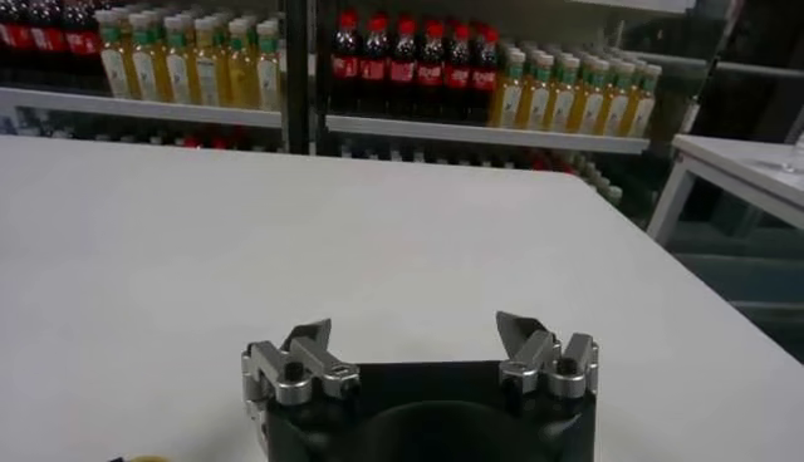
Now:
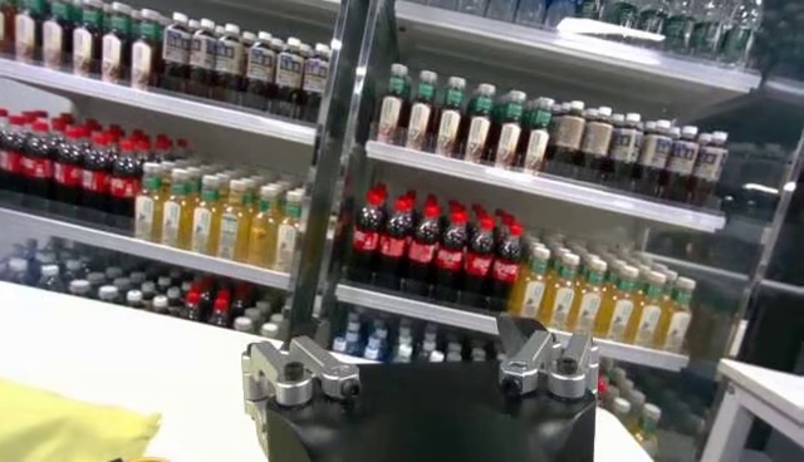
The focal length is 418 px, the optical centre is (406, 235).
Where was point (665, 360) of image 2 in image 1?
[628, 146]
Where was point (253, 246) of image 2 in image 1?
[236, 89]
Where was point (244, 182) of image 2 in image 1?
[208, 20]
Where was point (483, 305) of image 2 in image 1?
[465, 117]
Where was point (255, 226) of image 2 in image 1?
[233, 68]
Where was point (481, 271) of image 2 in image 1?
[461, 83]
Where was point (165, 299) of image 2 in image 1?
hidden
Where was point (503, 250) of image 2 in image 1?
[480, 59]
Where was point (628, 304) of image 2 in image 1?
[599, 98]
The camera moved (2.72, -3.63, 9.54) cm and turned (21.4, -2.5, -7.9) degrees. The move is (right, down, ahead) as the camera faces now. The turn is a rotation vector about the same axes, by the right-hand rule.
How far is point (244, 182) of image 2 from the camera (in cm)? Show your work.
Same point in image 1: (208, 20)
Lens distortion: small
Without the rotation = (208, 20) rotated by (-21.4, 2.5, 7.9) degrees = (268, 174)
Shift in x = 268 - 244 = 24 px
Pixels from centre = 268 - 406 = -138 px
Depth = (focal length * move right - pixels from centre * move ahead) / shift = (418 * 2.72 - (-138) * 9.54) / 24 = (1136.96 - (-1316.52)) / 24 = 2453.48 / 24 = 102.2 cm
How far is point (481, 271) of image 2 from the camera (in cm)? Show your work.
Same point in image 1: (461, 83)
Lens distortion: small
Without the rotation = (461, 83) rotated by (-21.4, 2.5, 7.9) degrees = (485, 254)
Shift in y = 254 - 271 = -17 px
Pixels from centre = 254 - 235 = 19 px
Depth = (focal length * move down - pixels from centre * move ahead) / shift = (418 * (-3.63) - 19 * 9.54) / (-17) = (-1517.34 - 181.26) / (-17) = -1698.6 / (-17) = 99.9 cm
